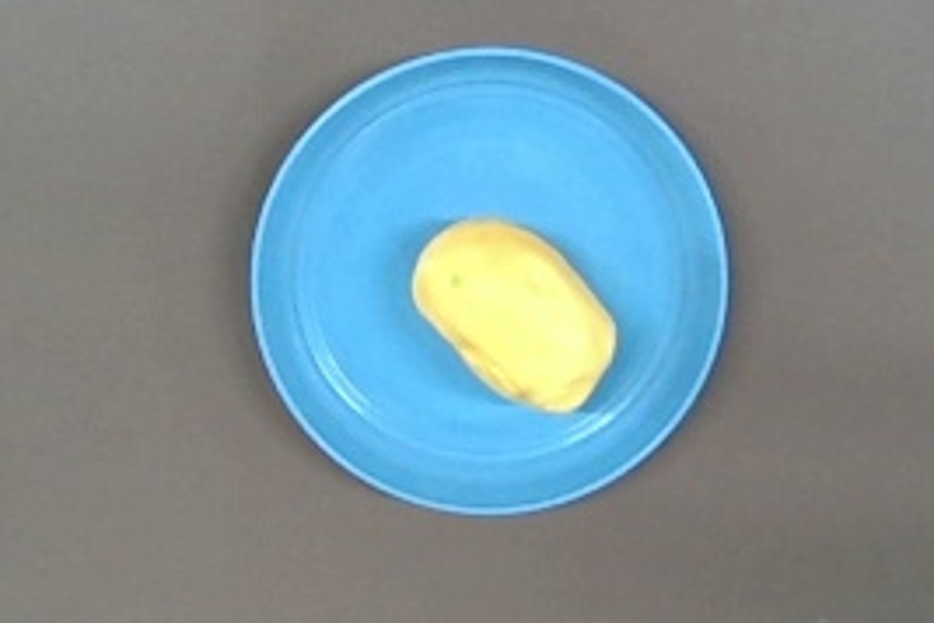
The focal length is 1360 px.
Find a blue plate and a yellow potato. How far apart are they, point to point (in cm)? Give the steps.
Blue plate: at (477, 131), depth ≈ 56.3 cm
Yellow potato: at (498, 288), depth ≈ 53.9 cm
Offset in the image plane ≈ 6.7 cm
Depth offset = 56.3 - 53.9 = 2.4 cm
Distance = √(offset in the image plane² + depth offset²) = √(6.7² + 2.4²) = 7.1 cm
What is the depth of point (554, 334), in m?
0.541
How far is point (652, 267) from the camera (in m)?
0.573
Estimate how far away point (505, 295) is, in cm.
53.9
